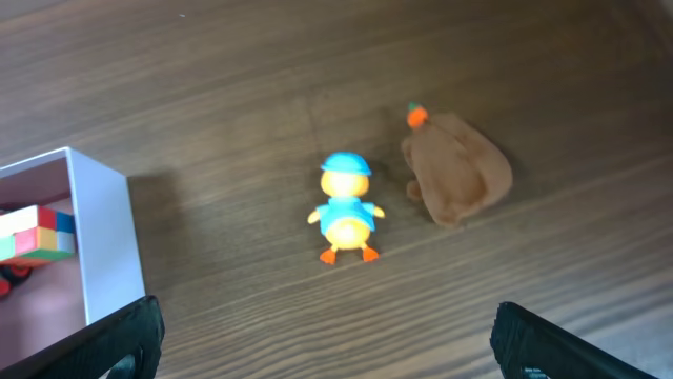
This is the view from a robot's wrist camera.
[request] Determine whether the colour cube located at column 36, row 227 is within 60cm of the end-effector fingertips. Return a boolean.
[reply] True
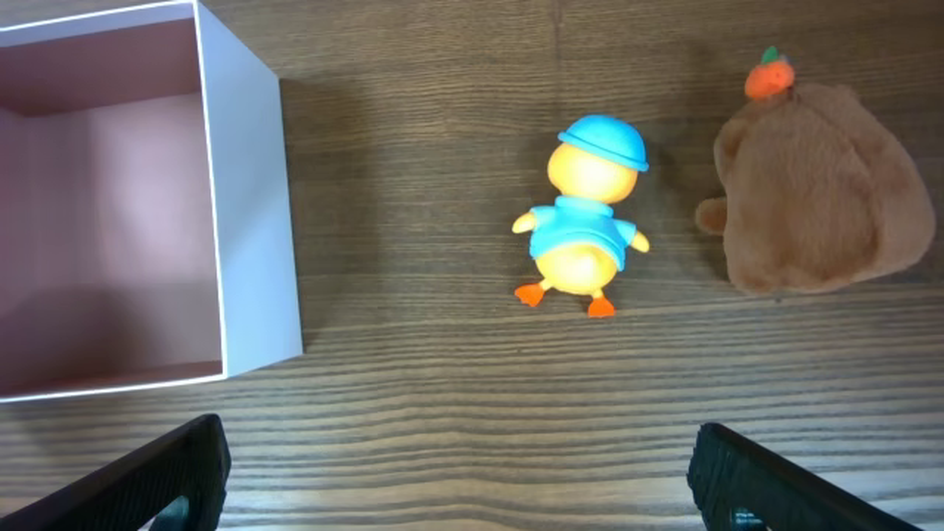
[request] Determine whether the blue cap is within 8cm of the end-effector fingertips. Return a boolean.
[reply] False
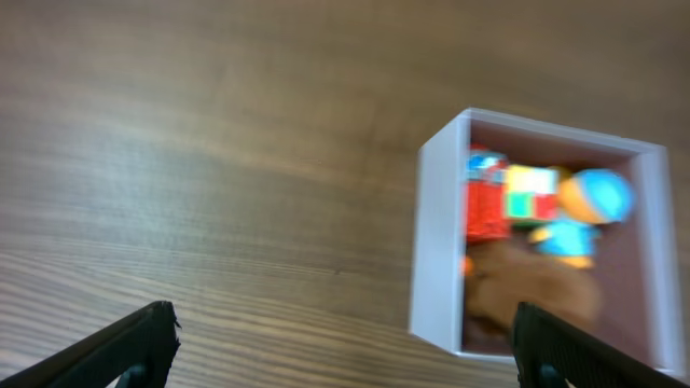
[request] Determine whether the blue cap is within 19cm of the end-effector fingertips. Return a boolean.
[reply] False
